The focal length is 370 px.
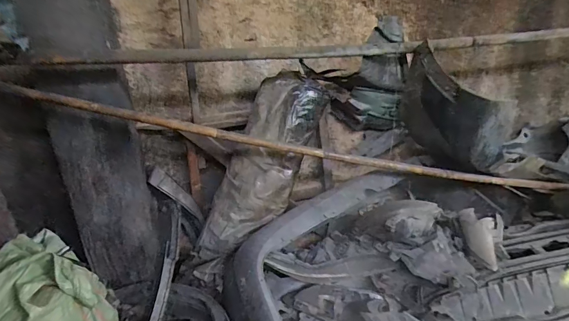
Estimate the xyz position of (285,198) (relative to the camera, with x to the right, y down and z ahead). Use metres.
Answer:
(0.005, 0.189, 1.842)

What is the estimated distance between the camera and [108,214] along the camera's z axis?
1851 mm

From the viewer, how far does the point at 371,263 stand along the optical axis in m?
1.907

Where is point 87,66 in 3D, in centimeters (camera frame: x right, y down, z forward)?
(-79.7, -38.2, 148.4)

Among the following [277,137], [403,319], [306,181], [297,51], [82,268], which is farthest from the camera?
[306,181]

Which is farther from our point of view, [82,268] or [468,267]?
[468,267]

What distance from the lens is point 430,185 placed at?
95.17 inches

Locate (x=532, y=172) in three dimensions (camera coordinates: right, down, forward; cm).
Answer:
(135.4, 6.5, 199.9)

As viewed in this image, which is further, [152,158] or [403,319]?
[152,158]

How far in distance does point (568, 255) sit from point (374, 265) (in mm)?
837

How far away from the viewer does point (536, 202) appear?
7.049 feet

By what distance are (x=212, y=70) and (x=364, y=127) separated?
93.7cm

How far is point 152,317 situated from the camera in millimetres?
1516

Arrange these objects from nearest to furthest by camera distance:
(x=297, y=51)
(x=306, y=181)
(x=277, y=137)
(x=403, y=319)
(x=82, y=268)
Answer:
(x=82, y=268) → (x=403, y=319) → (x=297, y=51) → (x=277, y=137) → (x=306, y=181)

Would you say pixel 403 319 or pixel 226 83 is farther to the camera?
pixel 226 83

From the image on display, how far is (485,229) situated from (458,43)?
87.8 centimetres

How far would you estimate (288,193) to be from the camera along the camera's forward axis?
6.027 ft

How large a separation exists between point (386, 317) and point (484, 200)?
1185 mm

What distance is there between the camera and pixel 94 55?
1.427m

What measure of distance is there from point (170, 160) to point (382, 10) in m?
1.464

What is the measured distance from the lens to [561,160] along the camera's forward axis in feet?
7.759

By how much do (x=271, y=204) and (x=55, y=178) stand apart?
1.466 meters

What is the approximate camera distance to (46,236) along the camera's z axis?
1.360 m
